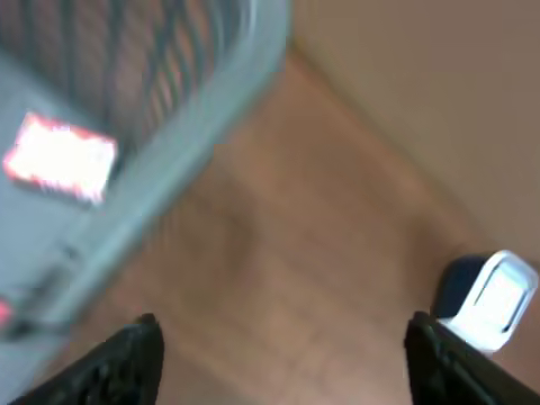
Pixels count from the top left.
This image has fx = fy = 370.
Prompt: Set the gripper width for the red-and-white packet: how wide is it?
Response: 3.3 inches

